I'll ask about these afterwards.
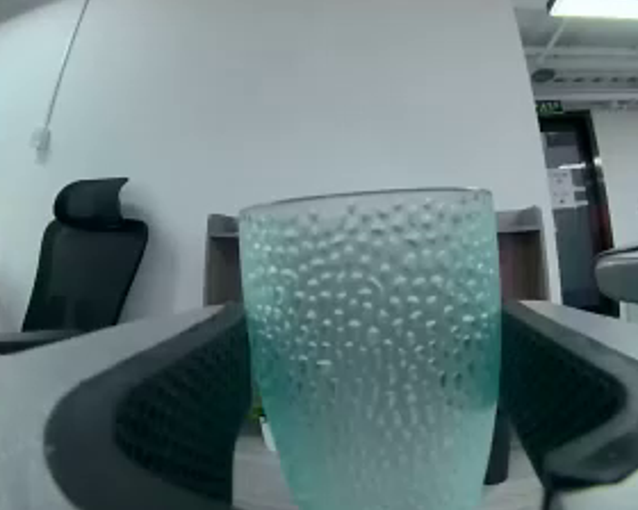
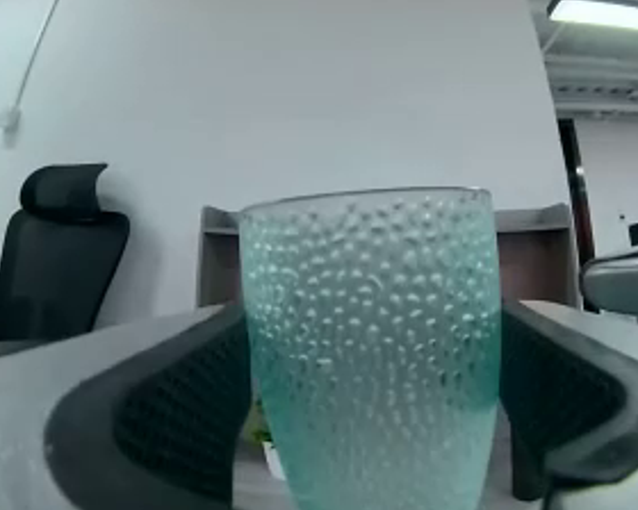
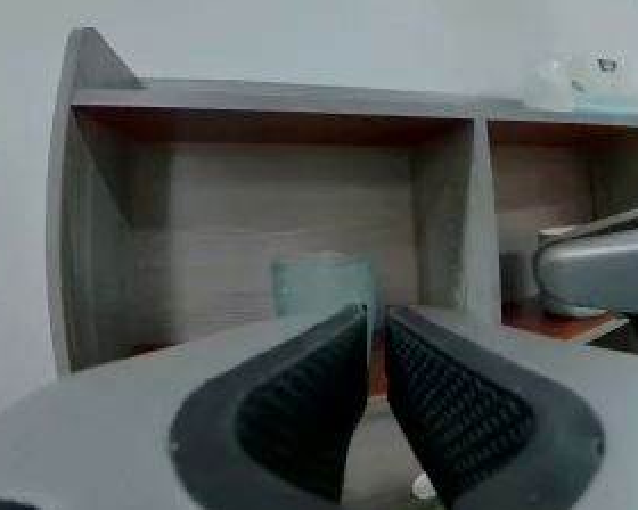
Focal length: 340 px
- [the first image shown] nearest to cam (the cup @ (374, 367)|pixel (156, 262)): the cup @ (374, 367)
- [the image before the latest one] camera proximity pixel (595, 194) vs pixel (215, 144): pixel (215, 144)
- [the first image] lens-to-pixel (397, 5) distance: 95 cm
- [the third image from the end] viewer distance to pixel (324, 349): 8 cm
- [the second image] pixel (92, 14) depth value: 104 cm
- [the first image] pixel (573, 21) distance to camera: 168 cm
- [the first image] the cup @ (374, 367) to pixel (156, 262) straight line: 120 cm
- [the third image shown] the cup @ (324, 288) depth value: 23 cm
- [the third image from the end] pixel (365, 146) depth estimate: 99 cm
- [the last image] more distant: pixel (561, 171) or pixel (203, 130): pixel (561, 171)
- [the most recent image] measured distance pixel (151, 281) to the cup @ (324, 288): 20 cm
